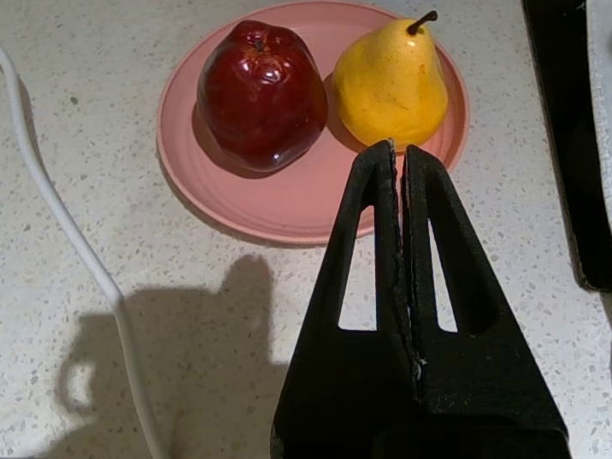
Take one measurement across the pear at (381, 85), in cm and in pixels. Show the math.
Physical span ≈ 6.5 cm
Endpoints: (335, 91), (442, 78)
Span in pixels = √((442 - 335)² + (91 - 78)²) = 108 px
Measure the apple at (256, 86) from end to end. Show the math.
Physical span ≈ 8.1 cm
Endpoints: (226, 36), (299, 156)
Span in pixels = √((299 - 226)² + (156 - 36)²) = 140 px
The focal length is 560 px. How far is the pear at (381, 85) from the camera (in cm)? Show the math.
Distance = focal length · physical span / span in pixels = 560 · 6.5 / 108 = 33.7 cm
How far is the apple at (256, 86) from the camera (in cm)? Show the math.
Distance = focal length · physical span / span in pixels = 560 · 8.1 / 140 = 32.4 cm
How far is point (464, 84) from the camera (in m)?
0.388
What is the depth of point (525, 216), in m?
0.354
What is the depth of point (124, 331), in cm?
31.2
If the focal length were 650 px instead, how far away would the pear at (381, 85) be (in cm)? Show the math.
Distance = focal length · physical span / span in pixels = 650 · 6.5 / 108 = 39.1 cm
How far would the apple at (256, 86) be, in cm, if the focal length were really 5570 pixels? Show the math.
Distance = focal length · physical span / span in pixels = 5570 · 8.1 / 140 = 322.3 cm
